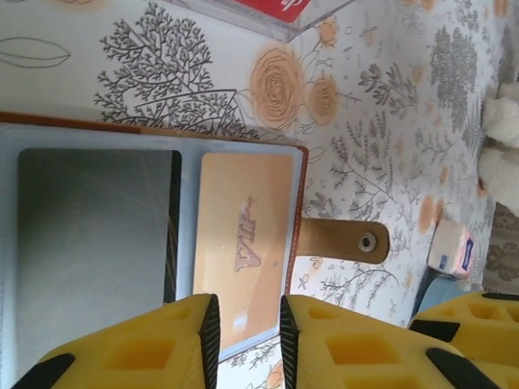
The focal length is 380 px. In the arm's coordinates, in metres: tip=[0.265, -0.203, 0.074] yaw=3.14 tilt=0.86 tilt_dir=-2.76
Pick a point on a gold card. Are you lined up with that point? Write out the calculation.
Gold card: at (245, 231)
Spot straight below the gripper: (140, 260)
Error right in the picture ≈ 0.051 m
Error up in the picture ≈ -0.002 m
Picture right, in the arm's axes = (cos(yaw), sin(yaw)) = (cos(3.14), sin(3.14)) = (-1.000, 0.002)
Picture up, in the arm's axes = (-sin(yaw), cos(yaw)) = (-0.002, -1.000)
Move = error right × picture right + error up × picture up = 0.051 × (-1.000, 0.002) + (-0.002) × (-0.002, -1.000) = (-0.051, 0.002) m
New position = tip + move = (0.265, -0.203) + (-0.051, 0.002) = (0.214, -0.201) m
Distance to move = √((-0.051)² + 0.002²) = 0.051 m
Lined up (within 0.02 m)? 0.051 ≥ 0.02, so no
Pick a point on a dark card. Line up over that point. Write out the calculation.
Dark card: at (90, 221)
Spot straight below the gripper: (140, 260)
Error right in the picture ≈ -0.016 m
Error up in the picture ≈ 0.017 m
Picture right, in the arm's axes = (cos(yaw), sin(yaw)) = (cos(3.14), sin(3.14)) = (-1.000, 0.002)
Picture up, in the arm's axes = (-sin(yaw), cos(yaw)) = (-0.002, -1.000)
Move = error right × picture right + error up × picture up = -0.016 × (-1.000, 0.002) + 0.017 × (-0.002, -1.000) = (0.016, -0.017) m
New position = tip + move = (0.265, -0.203) + (0.016, -0.017) = (0.281, -0.220) m
Distance to move = √(0.016² + (-0.017)²) = 0.023 m
Lined up to begin with (within 0.02 m)? 0.023 ≥ 0.02, so no
